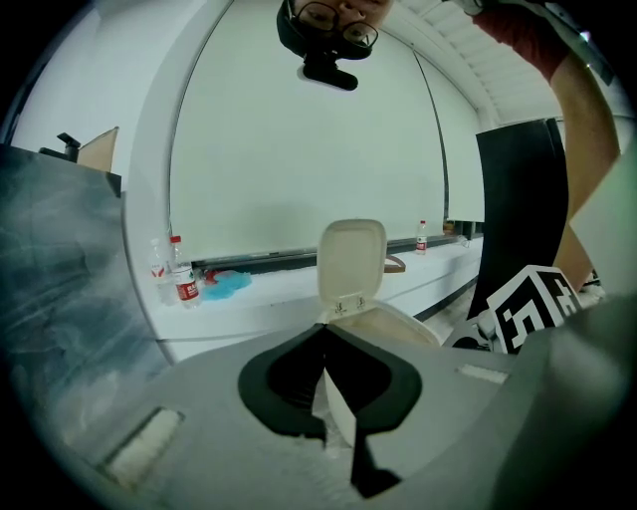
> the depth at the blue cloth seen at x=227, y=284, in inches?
20.1 inches.
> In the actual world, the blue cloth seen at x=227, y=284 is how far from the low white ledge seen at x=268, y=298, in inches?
7.4 inches.
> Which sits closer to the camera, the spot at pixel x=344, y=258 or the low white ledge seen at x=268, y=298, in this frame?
The spot at pixel x=344, y=258.
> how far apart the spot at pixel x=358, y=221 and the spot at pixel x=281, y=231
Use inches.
15.1 inches.
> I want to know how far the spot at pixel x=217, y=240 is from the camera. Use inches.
21.1 inches.
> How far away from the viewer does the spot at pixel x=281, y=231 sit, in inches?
24.5 inches.
